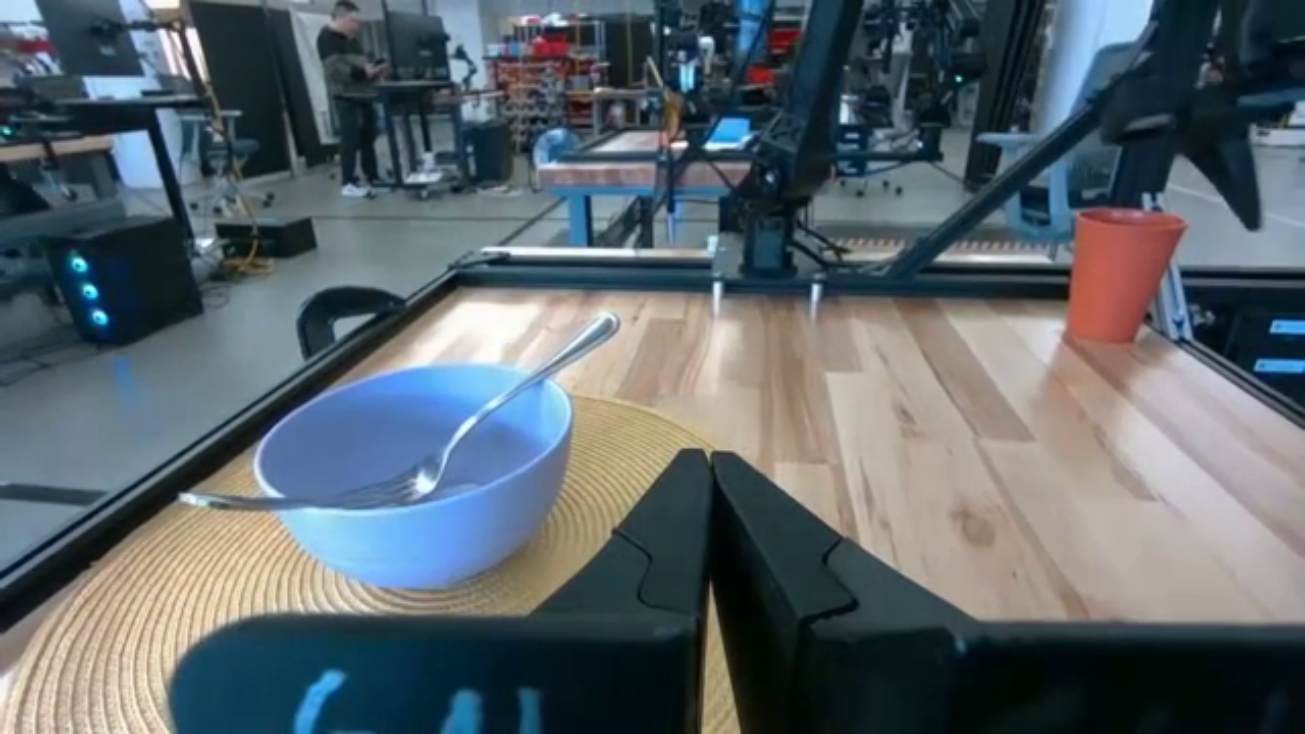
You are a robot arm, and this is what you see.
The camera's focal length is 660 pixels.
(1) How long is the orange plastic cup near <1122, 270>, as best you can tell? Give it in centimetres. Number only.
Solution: 13
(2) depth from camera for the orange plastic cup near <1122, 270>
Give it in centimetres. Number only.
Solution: 61
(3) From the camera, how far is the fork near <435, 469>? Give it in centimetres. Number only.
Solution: 38
